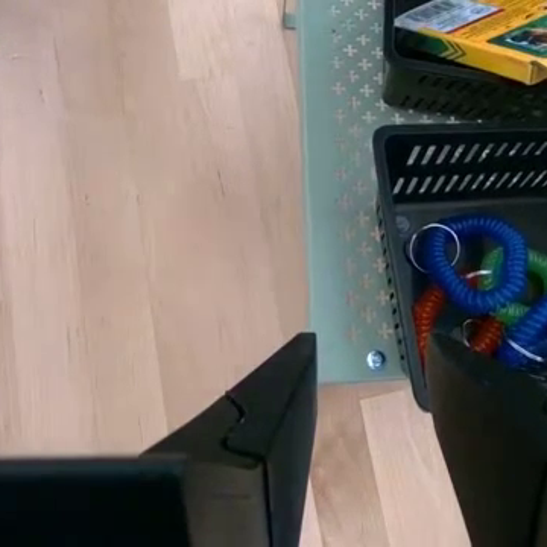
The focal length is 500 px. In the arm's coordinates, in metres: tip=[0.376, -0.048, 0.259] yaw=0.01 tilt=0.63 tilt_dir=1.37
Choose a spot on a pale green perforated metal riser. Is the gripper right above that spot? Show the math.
Pale green perforated metal riser: at (341, 183)
Going straight down, the gripper lands at: (290, 387)
Gap right in the image ≈ 0.012 m
Gap up in the image ≈ 0.096 m
Image right, in the arm's axes = (cos(yaw), sin(yaw)) = (cos(0.01), sin(0.01)) = (1.000, 0.010)
Image up, in the arm's axes = (-sin(yaw), cos(yaw)) = (-0.010, 1.000)
Move = gap right × image right + gap up × image up = 0.012 × (1.000, 0.010) + 0.096 × (-0.010, 1.000) = (0.011, 0.096) m
Goal = tip + move = (0.376, -0.048) + (0.011, 0.096) = (0.387, 0.048) m
Distance to move = √(0.011² + 0.096²) = 0.097 m
Lined up (within 0.02 m)? 0.097 ≥ 0.02, so no
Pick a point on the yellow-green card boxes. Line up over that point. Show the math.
Yellow-green card boxes: at (546, 38)
Going straight down, the gripper lands at: (290, 387)
Gap right in the image ≈ 0.100 m
Gap up in the image ≈ 0.152 m
Image right, in the arm's axes = (cos(yaw), sin(yaw)) = (cos(0.01), sin(0.01)) = (1.000, 0.010)
Image up, in the arm's axes = (-sin(yaw), cos(yaw)) = (-0.010, 1.000)
Move = gap right × image right + gap up × image up = 0.100 × (1.000, 0.010) + 0.152 × (-0.010, 1.000) = (0.098, 0.153) m
Goal = tip + move = (0.376, -0.048) + (0.098, 0.153) = (0.474, 0.105) m
Distance to move = √(0.098² + 0.153²) = 0.182 m
Lined up before moving (within 0.02 m)? 0.182 ≥ 0.02, so no
